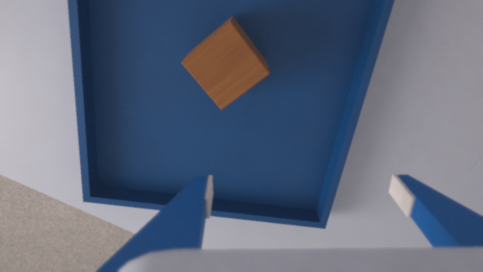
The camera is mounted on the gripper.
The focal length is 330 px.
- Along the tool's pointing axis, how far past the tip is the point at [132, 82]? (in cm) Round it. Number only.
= 17
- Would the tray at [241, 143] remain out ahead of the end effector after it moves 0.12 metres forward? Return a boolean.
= True
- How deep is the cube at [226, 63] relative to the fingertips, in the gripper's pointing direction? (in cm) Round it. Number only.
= 12
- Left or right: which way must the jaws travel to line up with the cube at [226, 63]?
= left
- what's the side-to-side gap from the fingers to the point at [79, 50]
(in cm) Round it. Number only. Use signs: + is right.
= -15
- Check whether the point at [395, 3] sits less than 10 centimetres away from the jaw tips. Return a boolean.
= False
